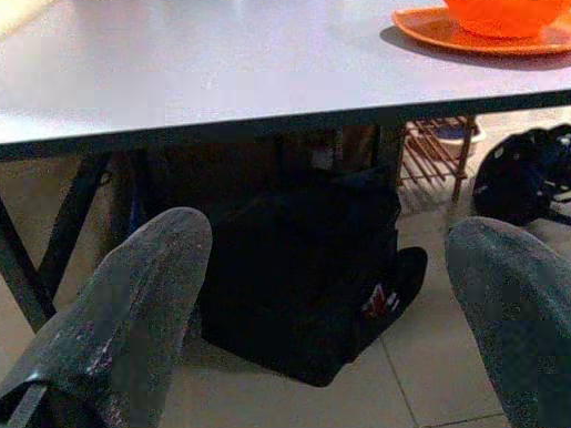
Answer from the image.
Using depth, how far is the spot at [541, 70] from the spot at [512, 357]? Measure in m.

0.437 m

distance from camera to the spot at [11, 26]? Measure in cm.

64.8 cm

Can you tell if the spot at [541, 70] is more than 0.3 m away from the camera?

yes

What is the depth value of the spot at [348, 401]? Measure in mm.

903 mm

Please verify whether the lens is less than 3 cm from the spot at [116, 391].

no

